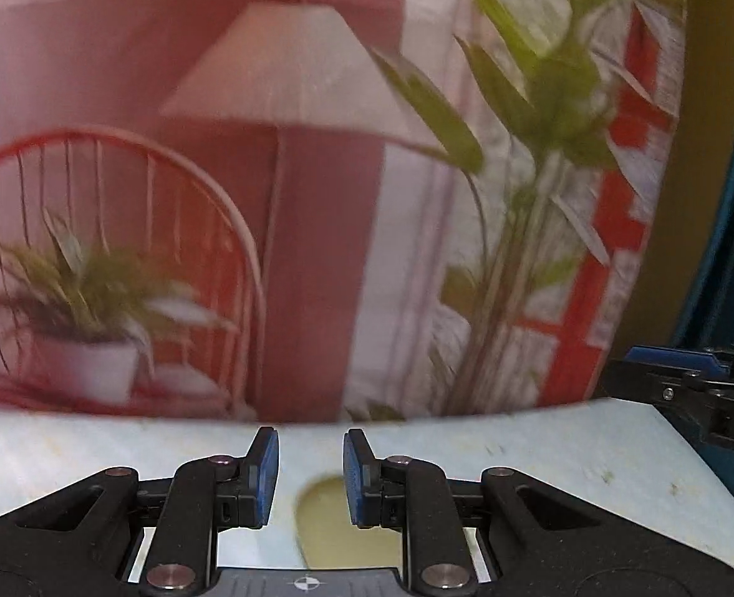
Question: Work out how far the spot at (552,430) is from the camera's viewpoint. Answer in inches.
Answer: 22.7 in

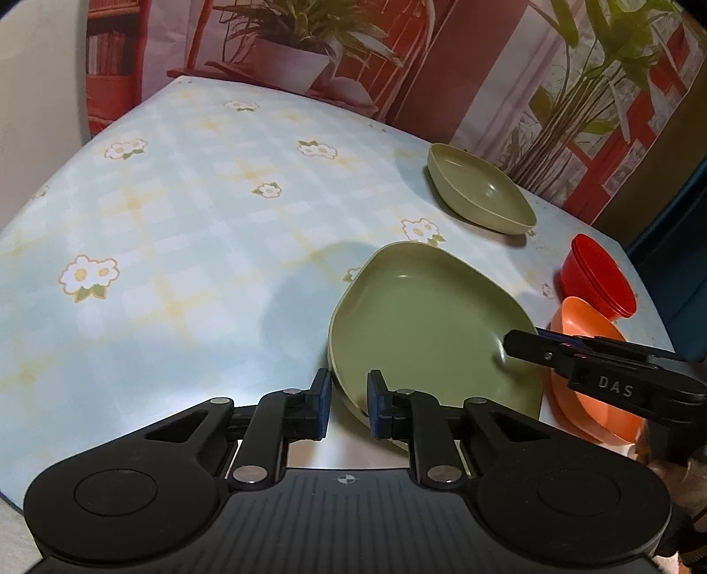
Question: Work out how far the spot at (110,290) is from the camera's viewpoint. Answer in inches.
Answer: 6.8 in

